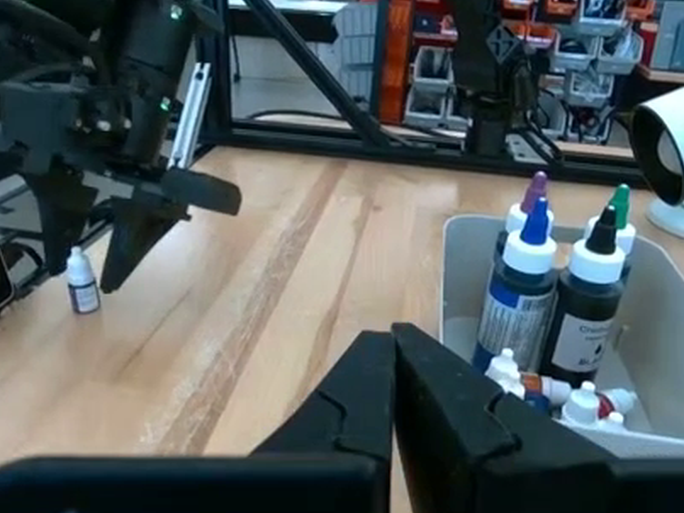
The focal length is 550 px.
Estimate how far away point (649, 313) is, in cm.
34.8
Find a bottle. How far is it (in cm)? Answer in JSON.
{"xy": [589, 286], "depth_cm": 30.8}
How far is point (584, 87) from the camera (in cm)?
207.9
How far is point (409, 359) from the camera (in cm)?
8.7
